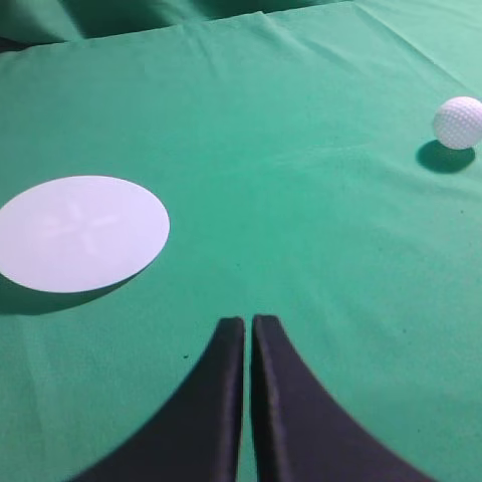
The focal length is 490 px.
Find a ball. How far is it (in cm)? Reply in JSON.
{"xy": [463, 119], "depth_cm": 36.7}
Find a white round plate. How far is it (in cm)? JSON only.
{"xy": [78, 233], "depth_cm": 33.6}
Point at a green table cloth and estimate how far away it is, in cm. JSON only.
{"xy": [405, 256], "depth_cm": 30.8}
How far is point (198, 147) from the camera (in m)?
0.42
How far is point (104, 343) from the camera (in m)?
0.27
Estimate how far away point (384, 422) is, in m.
0.23
